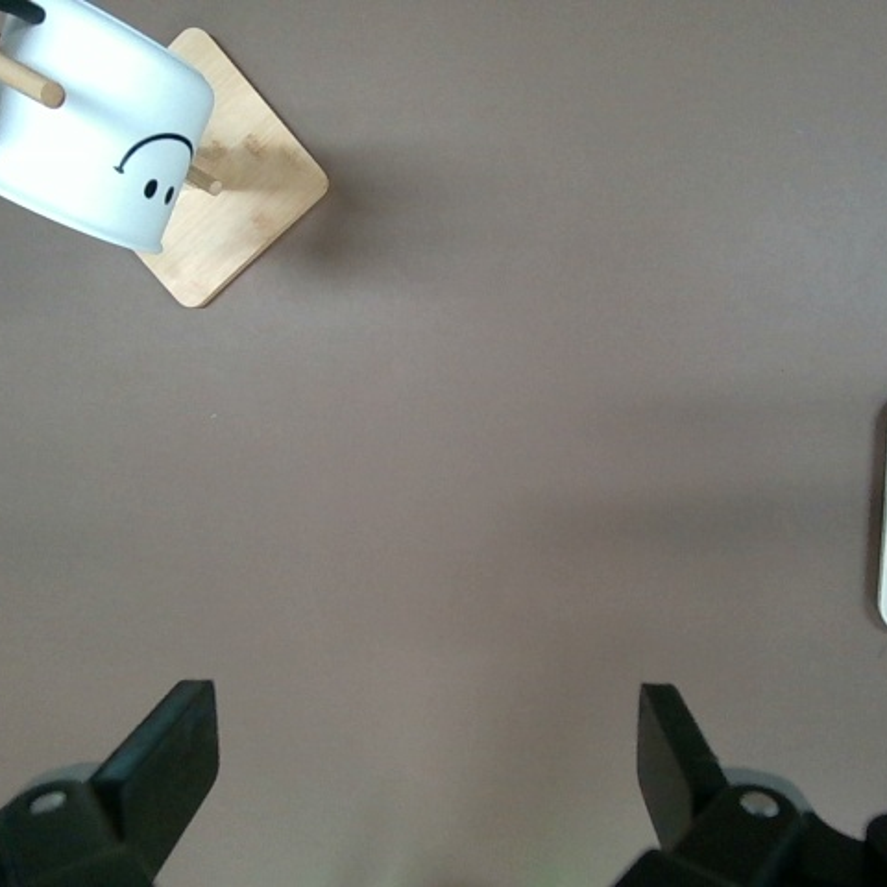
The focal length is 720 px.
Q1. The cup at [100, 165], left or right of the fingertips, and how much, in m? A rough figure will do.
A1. left 0.15m

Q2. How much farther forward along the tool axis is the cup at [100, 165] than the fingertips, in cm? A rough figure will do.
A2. 16cm

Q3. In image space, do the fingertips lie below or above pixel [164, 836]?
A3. above

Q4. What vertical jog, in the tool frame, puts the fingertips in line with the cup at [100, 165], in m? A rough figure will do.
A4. up 0.17m

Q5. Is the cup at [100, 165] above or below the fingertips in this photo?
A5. above

